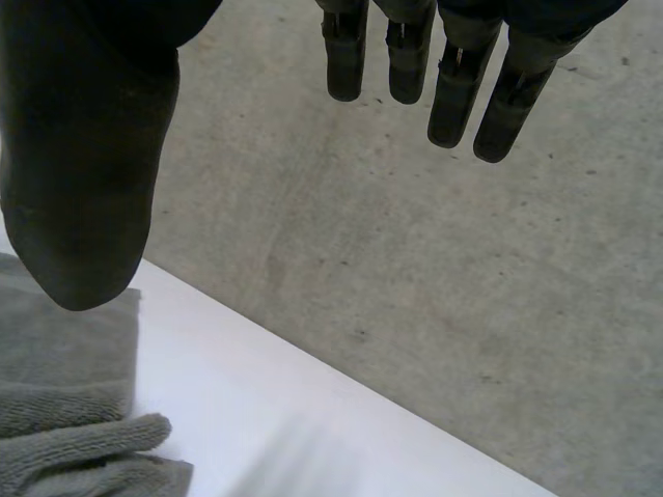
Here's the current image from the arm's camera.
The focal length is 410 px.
Prompt: How far away from the viewer does the point at x=437, y=415 sit?
a: 167 mm
b: 330 mm
c: 652 mm
Response: c

Prompt: Need depth of the point at x=231, y=99 from the camera.
a: 3026 mm
b: 1144 mm
c: 703 mm
d: 1860 mm
Response: c

Prompt: Estimate the camera's range to the point at x=285, y=338.
a: 219 mm
b: 707 mm
c: 393 mm
Response: b

Prompt: how far the point at x=399, y=187 from the point at x=362, y=137
a: 213 mm
b: 100 mm
Response: b

Prompt: what's the real distance the point at x=285, y=338 to the point at x=393, y=183
a: 152 mm
b: 674 mm
c: 320 mm
Response: c

